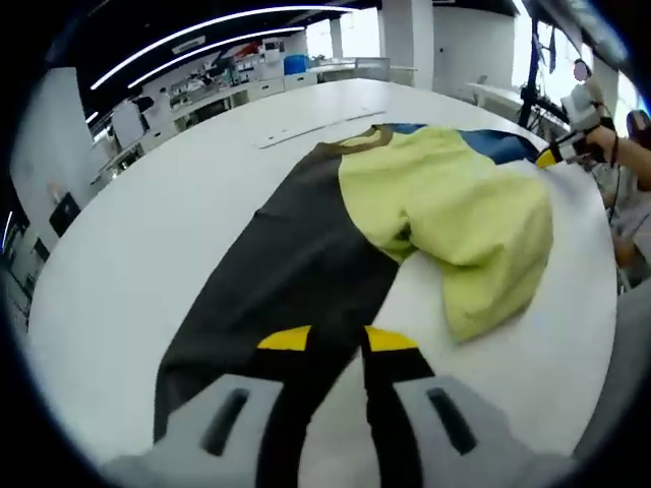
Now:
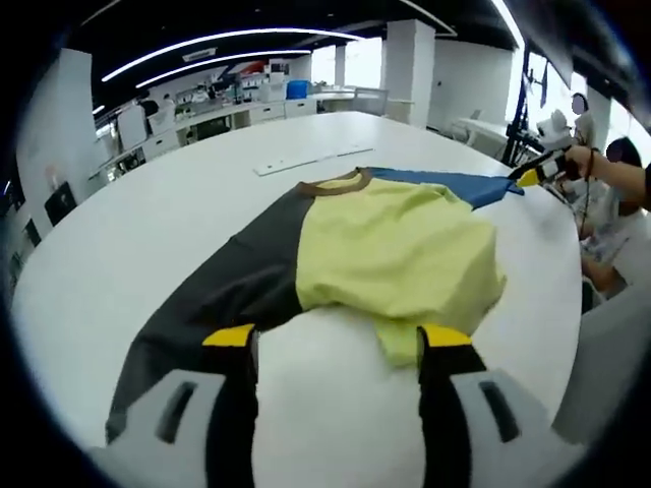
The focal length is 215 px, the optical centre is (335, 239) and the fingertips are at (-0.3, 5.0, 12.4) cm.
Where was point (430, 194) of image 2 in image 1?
[457, 141]
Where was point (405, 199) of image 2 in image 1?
[433, 148]
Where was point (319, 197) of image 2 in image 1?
[345, 155]
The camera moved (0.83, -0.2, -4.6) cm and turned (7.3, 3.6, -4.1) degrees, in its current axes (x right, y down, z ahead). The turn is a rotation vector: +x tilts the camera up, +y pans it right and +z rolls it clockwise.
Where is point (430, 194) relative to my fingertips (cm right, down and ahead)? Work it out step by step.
Same point in image 1: (457, 141)
Lens distortion: too large to triangulate
Estimated depth ≈ 27.9 cm
Right of the camera ≈ 13.5 cm
Down from the camera ≈ -6.3 cm
Offset = (right, down, depth) - fingertips = (13.5, -6.3, 27.9) - (-0.3, 5.0, 12.4) = (13.8, -11.3, 15.5) cm
Would closing now pinch that exact spot? no
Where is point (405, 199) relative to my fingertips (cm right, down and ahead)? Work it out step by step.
Same point in image 1: (433, 148)
Lens distortion: too large to triangulate
Estimated depth ≈ 27.8 cm
Right of the camera ≈ 9.5 cm
Down from the camera ≈ -5.3 cm
Offset = (right, down, depth) - fingertips = (9.5, -5.3, 27.8) - (-0.3, 5.0, 12.4) = (9.8, -10.3, 15.4) cm
Would closing now pinch that exact spot? no
